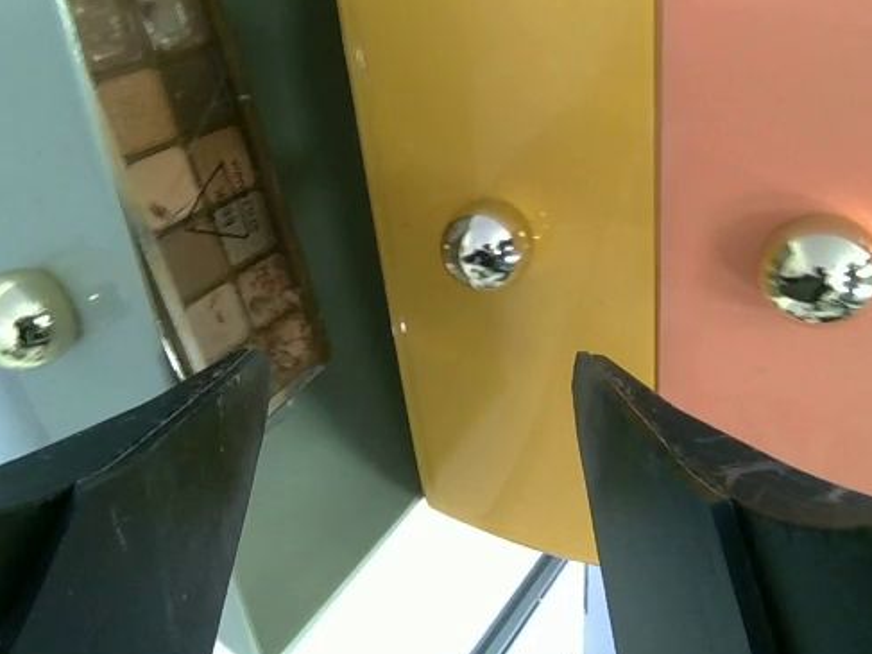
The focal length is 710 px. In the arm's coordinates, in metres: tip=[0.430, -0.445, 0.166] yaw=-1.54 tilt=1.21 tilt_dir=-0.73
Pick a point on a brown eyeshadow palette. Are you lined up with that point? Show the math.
Brown eyeshadow palette: at (219, 251)
Spot straight below the gripper: (165, 327)
Gap right in the image ≈ 0.023 m
Gap up in the image ≈ 0.018 m
Image right, in the arm's axes = (cos(yaw), sin(yaw)) = (cos(-1.54), sin(-1.54)) = (0.031, -1.000)
Image up, in the arm's axes = (-sin(yaw), cos(yaw)) = (1.000, 0.031)
Move = gap right * image right + gap up * image up = 0.023 * (0.031, -1.000) + 0.018 * (1.000, 0.031) = (0.019, -0.022) m
Goal = tip + move = (0.430, -0.445) + (0.019, -0.022) = (0.449, -0.467) m
Length of the move = sqrt(0.019^2 + (-0.022)^2) = 0.029 m
Lined up (within 0.02 m)? 0.029 >= 0.02, so no
